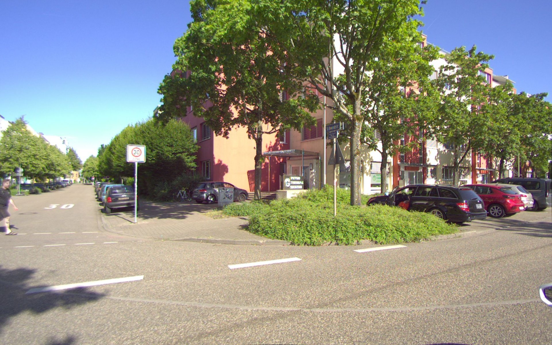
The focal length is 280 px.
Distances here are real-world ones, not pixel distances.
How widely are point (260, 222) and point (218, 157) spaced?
1620 cm

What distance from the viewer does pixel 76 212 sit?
14.9m

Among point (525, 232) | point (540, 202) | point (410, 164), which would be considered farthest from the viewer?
point (410, 164)

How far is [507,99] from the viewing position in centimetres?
2885

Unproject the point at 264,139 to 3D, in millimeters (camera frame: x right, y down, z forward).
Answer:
(-1295, -3129, 26268)

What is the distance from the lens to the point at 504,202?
12.6m

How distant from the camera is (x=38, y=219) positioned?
1208 centimetres

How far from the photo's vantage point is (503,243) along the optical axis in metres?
7.08

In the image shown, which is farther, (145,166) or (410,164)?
(410,164)

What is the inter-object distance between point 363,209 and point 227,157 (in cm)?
1649

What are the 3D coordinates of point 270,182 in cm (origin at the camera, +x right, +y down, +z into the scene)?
(-76, 70, 2658)

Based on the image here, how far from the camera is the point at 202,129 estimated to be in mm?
26776

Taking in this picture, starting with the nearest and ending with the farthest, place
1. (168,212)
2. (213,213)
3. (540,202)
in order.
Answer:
(213,213), (168,212), (540,202)

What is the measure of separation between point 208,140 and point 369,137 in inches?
522

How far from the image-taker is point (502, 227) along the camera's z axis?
9567mm

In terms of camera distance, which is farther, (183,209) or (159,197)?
(159,197)

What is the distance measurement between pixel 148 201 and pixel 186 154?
5349mm

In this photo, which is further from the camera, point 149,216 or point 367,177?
point 367,177

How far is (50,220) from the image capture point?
12.1 metres

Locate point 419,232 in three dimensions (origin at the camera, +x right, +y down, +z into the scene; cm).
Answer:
(392, 154, 786)

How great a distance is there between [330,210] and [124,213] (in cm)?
1072

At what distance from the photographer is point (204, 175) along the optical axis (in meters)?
23.5

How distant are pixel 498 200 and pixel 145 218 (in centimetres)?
1562
